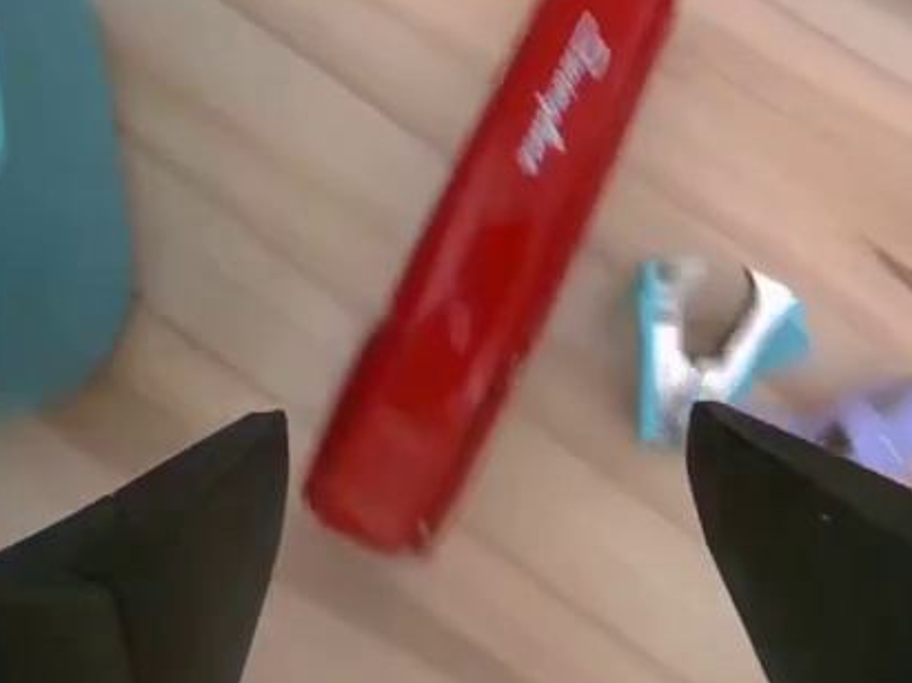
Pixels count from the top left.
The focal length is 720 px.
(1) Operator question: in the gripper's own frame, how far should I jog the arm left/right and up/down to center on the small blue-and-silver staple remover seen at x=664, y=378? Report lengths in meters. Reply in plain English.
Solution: The alignment correction needed for the small blue-and-silver staple remover seen at x=664, y=378 in gripper coordinates is 0.056 meters right and 0.033 meters down.
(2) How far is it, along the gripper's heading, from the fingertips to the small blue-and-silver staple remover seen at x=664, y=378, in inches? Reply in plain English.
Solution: Along the tool axis, the small blue-and-silver staple remover seen at x=664, y=378 sits beyond the tool tip by 3.4 inches.
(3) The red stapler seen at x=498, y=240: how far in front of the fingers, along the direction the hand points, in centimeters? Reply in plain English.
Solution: Along where the gripper points, the separation between its tips and the red stapler seen at x=498, y=240 is 6.5 centimeters.
